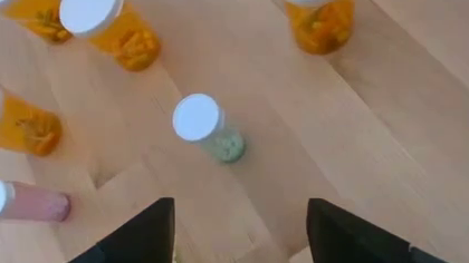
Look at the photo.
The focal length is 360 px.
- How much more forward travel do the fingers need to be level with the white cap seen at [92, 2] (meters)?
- 0.15 meters
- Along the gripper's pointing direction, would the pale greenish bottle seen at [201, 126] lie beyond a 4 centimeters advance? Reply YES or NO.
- YES
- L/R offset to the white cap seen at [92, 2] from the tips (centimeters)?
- left: 9 centimeters
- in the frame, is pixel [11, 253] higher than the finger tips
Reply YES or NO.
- NO
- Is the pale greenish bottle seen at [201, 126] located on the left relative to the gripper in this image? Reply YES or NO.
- YES
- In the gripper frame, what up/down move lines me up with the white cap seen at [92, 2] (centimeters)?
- up: 6 centimeters
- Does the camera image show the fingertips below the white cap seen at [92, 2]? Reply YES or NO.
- YES
